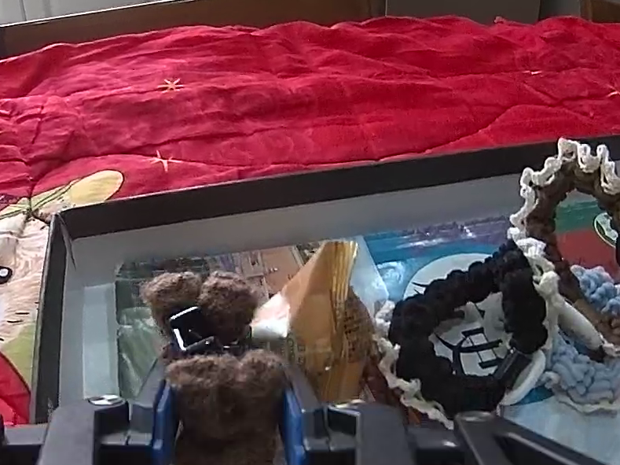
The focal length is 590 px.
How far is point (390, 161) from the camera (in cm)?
24.1
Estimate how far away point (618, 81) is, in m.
0.398
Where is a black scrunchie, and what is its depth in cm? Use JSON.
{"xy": [506, 271], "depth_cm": 18.2}
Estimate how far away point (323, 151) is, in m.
0.322
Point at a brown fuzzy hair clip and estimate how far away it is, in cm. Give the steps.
Pixel: (226, 393)
Edge pixels: (173, 390), (285, 370)
Apparent size = √((285 − 173)² + (390 − 370)²) = 114 px
Actual size ≈ 2.7 cm
Distance = focal length × actual size ÷ apparent size = 590 × 2.7 ÷ 114 = 14.0 cm
